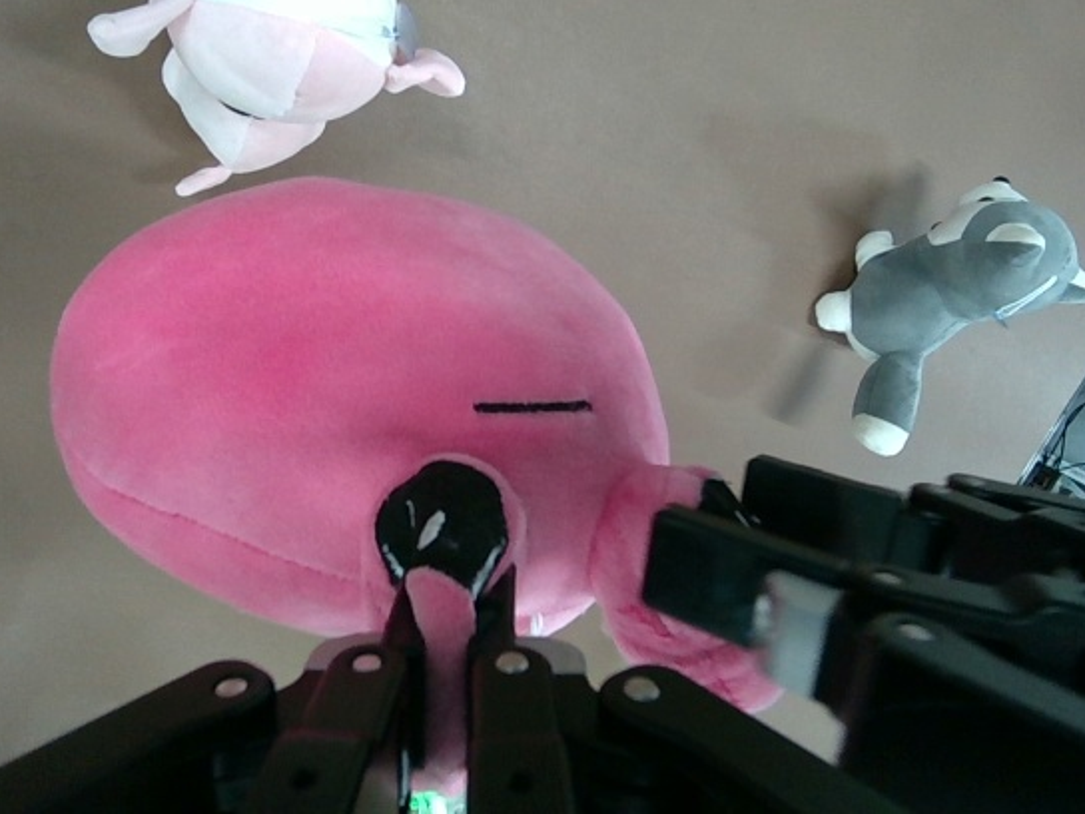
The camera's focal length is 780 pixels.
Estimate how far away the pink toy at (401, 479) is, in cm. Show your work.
Actual size: about 12.8 cm
Endpoints: (147, 557), (658, 401)
Apparent size = sqrt((658 - 147)^2 + (557 - 401)^2) = 534 px
Depth = focal length * actual size / apparent size = 780 * 12.8 / 534 = 18.7 cm
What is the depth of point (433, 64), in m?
0.370
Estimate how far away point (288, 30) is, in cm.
32.4
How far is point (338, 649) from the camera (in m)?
0.129
